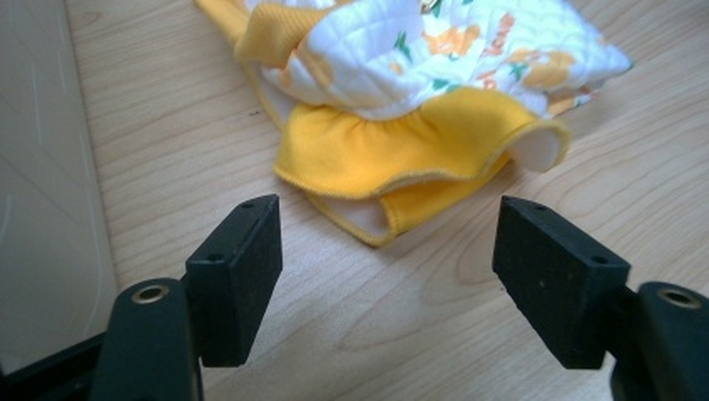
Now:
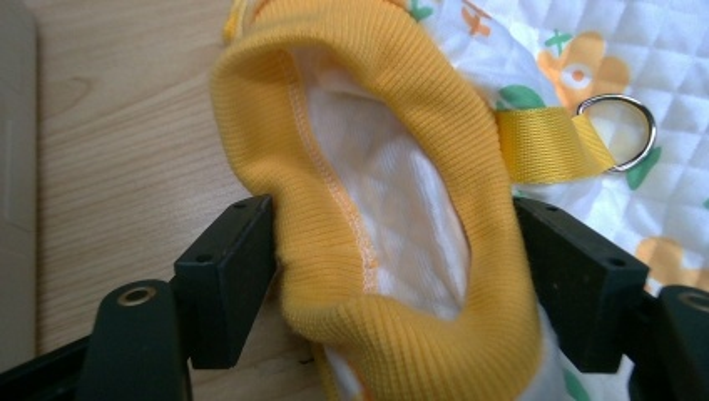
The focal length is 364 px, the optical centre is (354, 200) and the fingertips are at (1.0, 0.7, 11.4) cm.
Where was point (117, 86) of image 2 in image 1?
[118, 13]
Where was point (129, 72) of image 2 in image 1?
[125, 7]
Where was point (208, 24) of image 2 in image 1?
out of view
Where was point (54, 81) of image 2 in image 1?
[75, 14]
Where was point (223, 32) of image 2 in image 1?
out of view
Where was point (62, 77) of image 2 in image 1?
[80, 12]
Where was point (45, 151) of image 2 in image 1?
[76, 45]
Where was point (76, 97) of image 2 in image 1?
[91, 20]
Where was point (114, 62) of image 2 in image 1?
[113, 3]
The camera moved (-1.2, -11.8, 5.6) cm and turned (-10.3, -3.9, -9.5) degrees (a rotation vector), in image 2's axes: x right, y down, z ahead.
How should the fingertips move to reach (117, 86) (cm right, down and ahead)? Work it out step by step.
Same point in image 1: (118, 13)
Lens distortion: small
Without the rotation = (118, 13) rotated by (10.3, 3.9, 9.5) degrees = (166, -109)
Shift in y = -109 - 86 = -195 px
Pixels from centre = -109 - 200 = -309 px
Depth = (focal length * move down - pixels from centre * move ahead) / shift = (364 * (-11.8) - (-309) * 5.6) / (-195) = (-4295.2 - (-1730.4)) / (-195) = -2564.8 / (-195) = 13.2 cm
Right of the camera = (x - centre x) * depth / focal length = (117 - 354) * 13.2 / 364 = -8.6 cm
Down from the camera = (y - centre y) * depth / focal length = (86 - 200) * 13.2 / 364 = -4.1 cm
Offset = (right, down, depth) - fingertips = (-8.6, -4.1, 13.2) - (1.0, 0.7, 11.4) = (-9.6, -4.8, 1.8) cm
If I closed now, would that point be between the fingertips? no
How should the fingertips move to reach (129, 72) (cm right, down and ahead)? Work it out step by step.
Same point in image 1: (125, 7)
Lens distortion: small
Without the rotation = (125, 7) rotated by (10.3, 3.9, 9.5) degrees = (174, -115)
Shift in y = -115 - 72 = -187 px
Pixels from centre = -115 - 200 = -315 px
Depth = (focal length * move down - pixels from centre * move ahead) / shift = (364 * (-11.8) - (-315) * 5.6) / (-187) = (-4295.2 - (-1764)) / (-187) = -2531.2 / (-187) = 13.5 cm
Right of the camera = (x - centre x) * depth / focal length = (129 - 354) * 13.5 / 364 = -8.3 cm
Down from the camera = (y - centre y) * depth / focal length = (72 - 200) * 13.5 / 364 = -4.7 cm
Offset = (right, down, depth) - fingertips = (-8.3, -4.7, 13.5) - (1.0, 0.7, 11.4) = (-9.3, -5.4, 2.1) cm
If I closed now, would that point be between the fingertips? no
